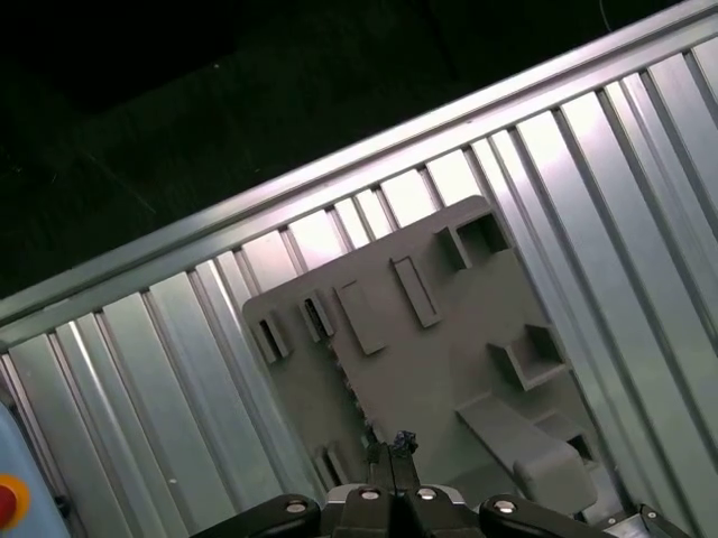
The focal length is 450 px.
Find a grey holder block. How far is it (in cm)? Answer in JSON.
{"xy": [544, 465], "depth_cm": 20.5}
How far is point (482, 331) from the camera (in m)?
0.34
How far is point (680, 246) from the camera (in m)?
0.35
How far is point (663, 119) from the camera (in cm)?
35.8
